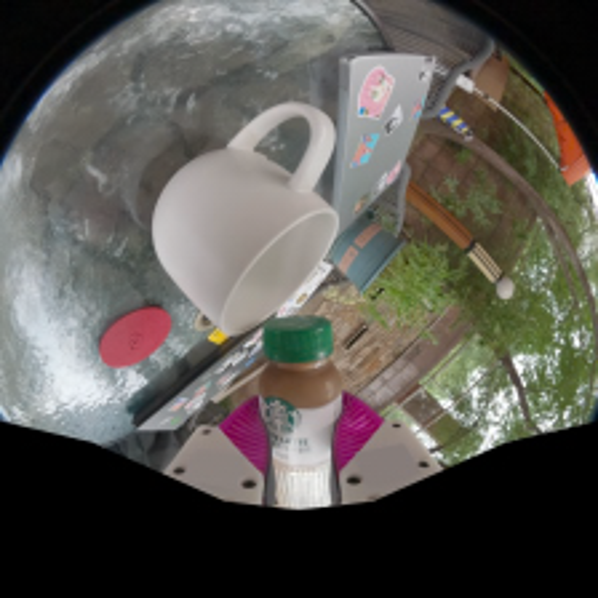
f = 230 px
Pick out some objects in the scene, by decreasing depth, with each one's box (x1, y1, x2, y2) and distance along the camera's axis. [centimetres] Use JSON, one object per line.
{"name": "orange object", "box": [406, 182, 473, 251], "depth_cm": 194.5}
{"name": "blue-gray plant pot", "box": [328, 214, 406, 294], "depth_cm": 40.9}
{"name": "red round coaster", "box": [99, 307, 171, 368], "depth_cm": 17.7}
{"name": "white mug", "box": [152, 101, 339, 336], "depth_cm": 9.4}

